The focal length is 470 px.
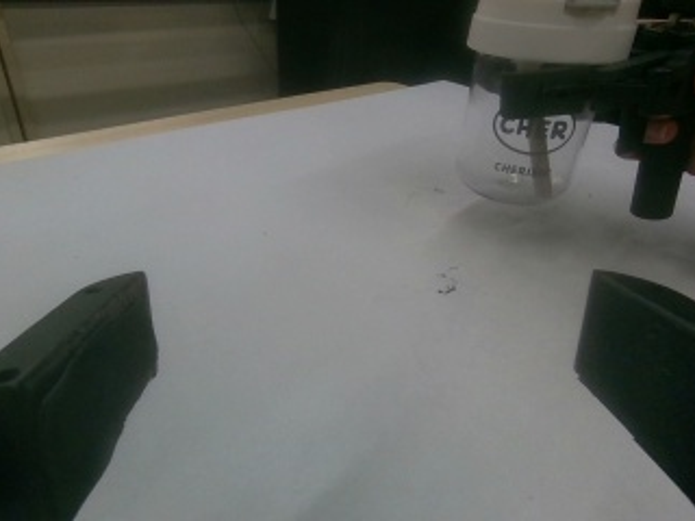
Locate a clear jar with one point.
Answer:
[524, 153]

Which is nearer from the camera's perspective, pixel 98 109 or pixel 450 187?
pixel 450 187

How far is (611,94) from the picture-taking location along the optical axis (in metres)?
0.235

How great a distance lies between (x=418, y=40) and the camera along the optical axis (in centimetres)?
99.3

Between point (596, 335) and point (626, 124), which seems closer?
point (596, 335)

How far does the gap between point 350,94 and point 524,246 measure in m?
0.439

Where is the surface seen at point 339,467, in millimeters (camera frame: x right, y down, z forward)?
(-3, 74, 167)

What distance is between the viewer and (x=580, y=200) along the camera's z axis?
381mm

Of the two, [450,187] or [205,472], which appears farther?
[450,187]

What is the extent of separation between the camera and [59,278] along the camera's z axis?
0.237m

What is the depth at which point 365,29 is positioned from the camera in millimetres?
1143

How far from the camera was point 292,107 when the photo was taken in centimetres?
59.3

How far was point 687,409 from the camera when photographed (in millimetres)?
70

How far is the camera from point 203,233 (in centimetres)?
28.6

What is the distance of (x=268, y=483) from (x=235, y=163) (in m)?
0.274

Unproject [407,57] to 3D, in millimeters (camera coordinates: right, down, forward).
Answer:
(129, -442, 1034)

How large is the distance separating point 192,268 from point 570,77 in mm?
217

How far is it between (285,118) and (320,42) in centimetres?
111.8
